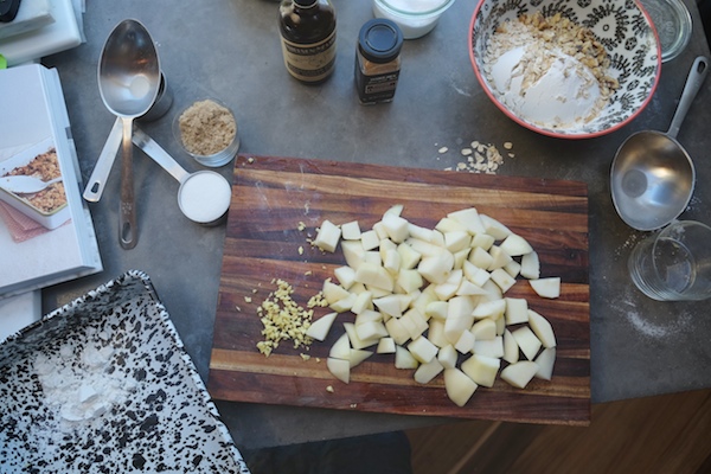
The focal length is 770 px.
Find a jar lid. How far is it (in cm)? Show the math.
Pixel: (380, 40)
Edges: (366, 21), (394, 58)
Apparent size = sqrt((394 - 366)^2 + (58 - 21)^2) = 46 px
Actual size ≈ 4.6 cm
Distance = focal length * actual size / apparent size = 770 * 4.6 / 46 = 77.0 cm
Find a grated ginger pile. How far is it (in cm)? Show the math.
Pixel: (286, 318)
Edges: (266, 356), (319, 292)
Apparent size = sqrt((319 - 266)^2 + (356 - 292)^2) = 83 px
Actual size ≈ 8.4 cm
Distance = focal length * actual size / apparent size = 770 * 8.4 / 83 = 77.9 cm
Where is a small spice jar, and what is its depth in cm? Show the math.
Pixel: (378, 61)
Edges: (372, 103), (382, 18)
Apparent size = sqrt((382 - 372)^2 + (103 - 18)^2) = 86 px
Actual size ≈ 8.7 cm
Distance = focal length * actual size / apparent size = 770 * 8.7 / 86 = 77.9 cm
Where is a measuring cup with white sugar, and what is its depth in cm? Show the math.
Pixel: (193, 186)
Edges: (134, 132), (224, 215)
Apparent size = sqrt((224 - 134)^2 + (215 - 132)^2) = 122 px
Actual size ≈ 13.0 cm
Distance = focal length * actual size / apparent size = 770 * 13.0 / 122 = 82.0 cm
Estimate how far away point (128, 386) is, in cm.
76.7
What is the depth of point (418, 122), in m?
0.866
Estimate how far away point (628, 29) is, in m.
0.825
